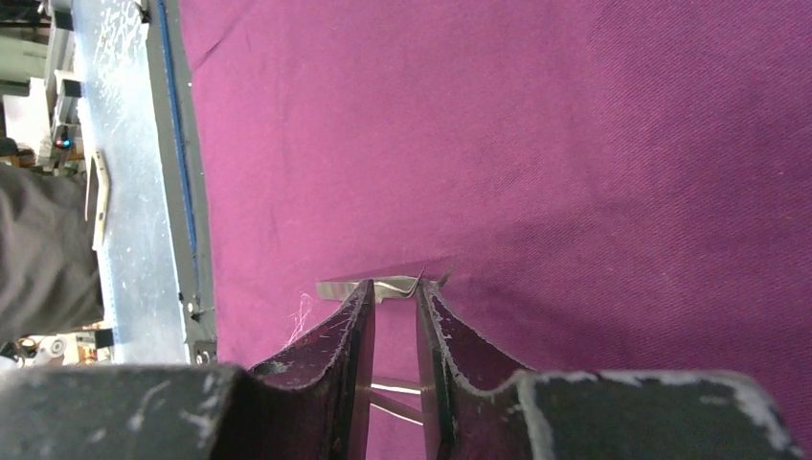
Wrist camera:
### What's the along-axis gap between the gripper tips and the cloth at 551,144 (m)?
Around 0.022 m forward.

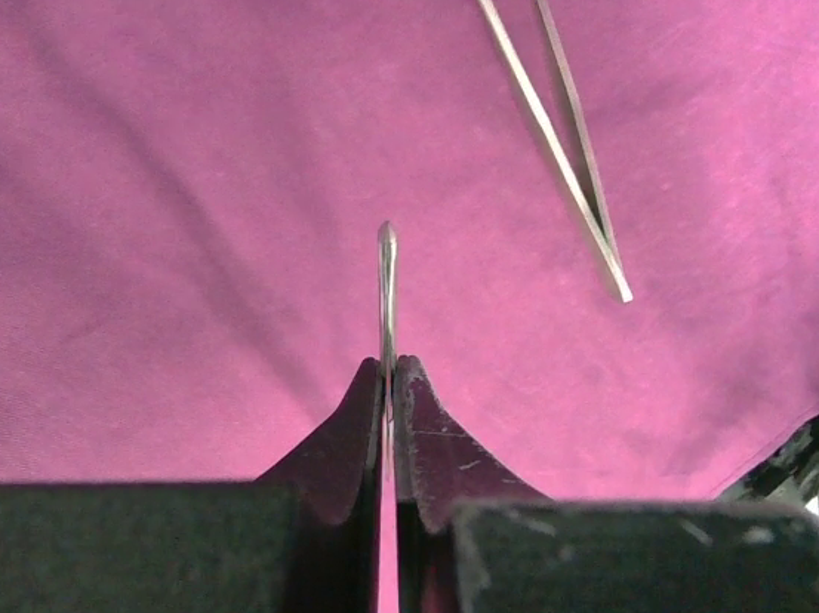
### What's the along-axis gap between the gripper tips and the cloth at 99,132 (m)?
Around 0.041 m forward.

